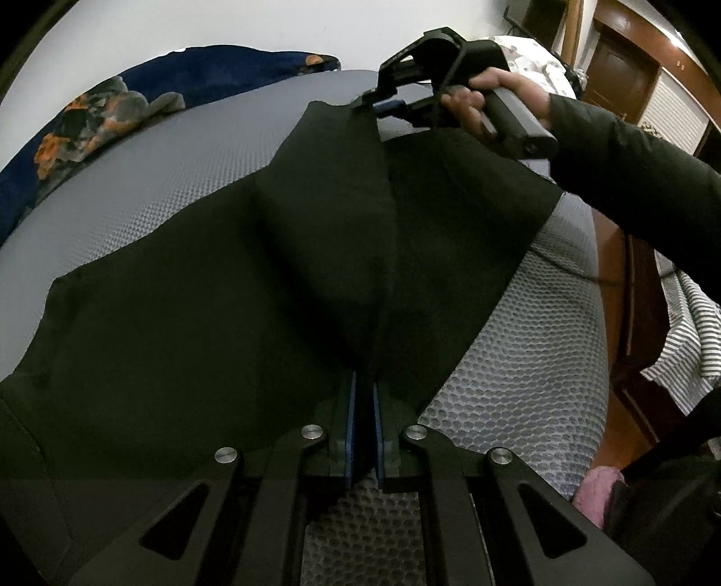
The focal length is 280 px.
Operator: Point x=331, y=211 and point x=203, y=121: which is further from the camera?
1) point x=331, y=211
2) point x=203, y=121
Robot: 2
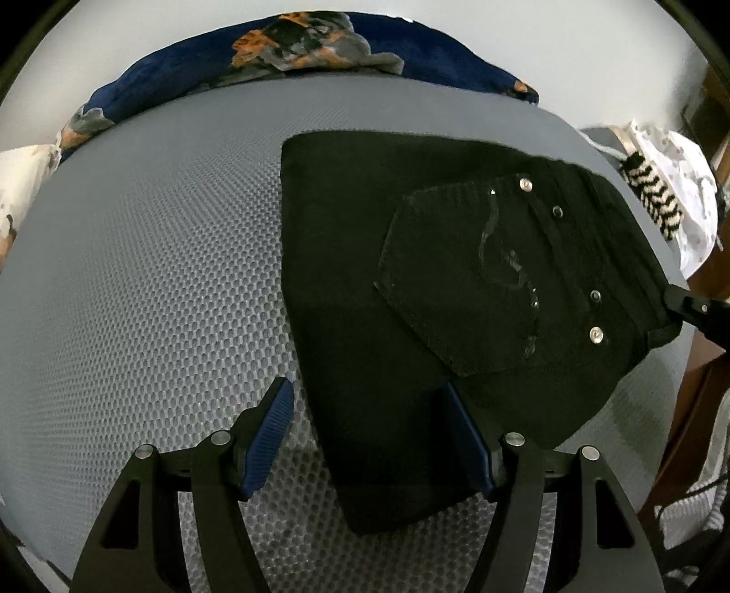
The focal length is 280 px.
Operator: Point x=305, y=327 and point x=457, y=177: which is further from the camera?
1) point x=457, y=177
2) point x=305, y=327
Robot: 1
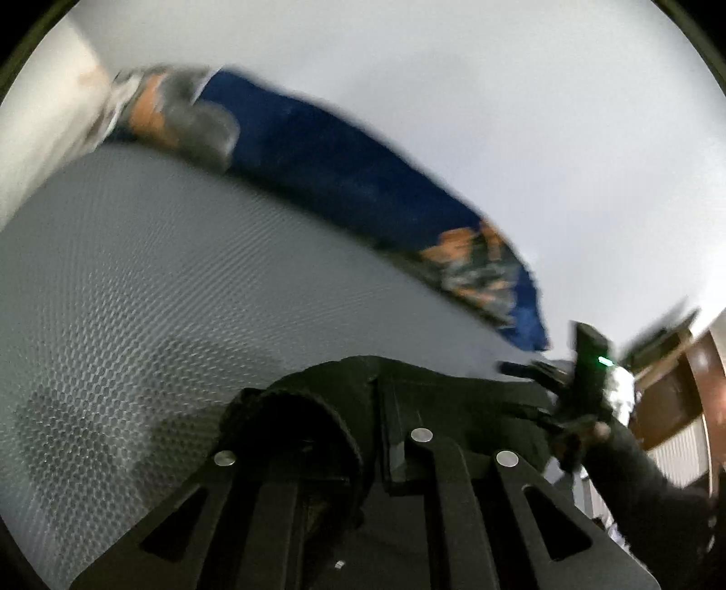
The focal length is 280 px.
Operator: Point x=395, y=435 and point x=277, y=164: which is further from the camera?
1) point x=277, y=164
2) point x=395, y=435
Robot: 1
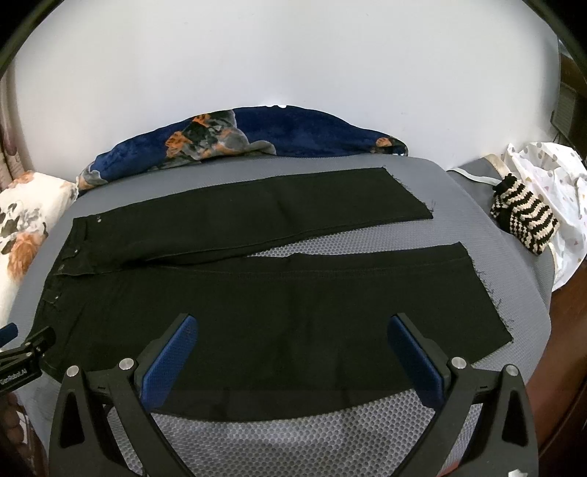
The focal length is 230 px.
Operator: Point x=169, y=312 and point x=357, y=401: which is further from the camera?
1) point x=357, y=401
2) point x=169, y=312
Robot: 2
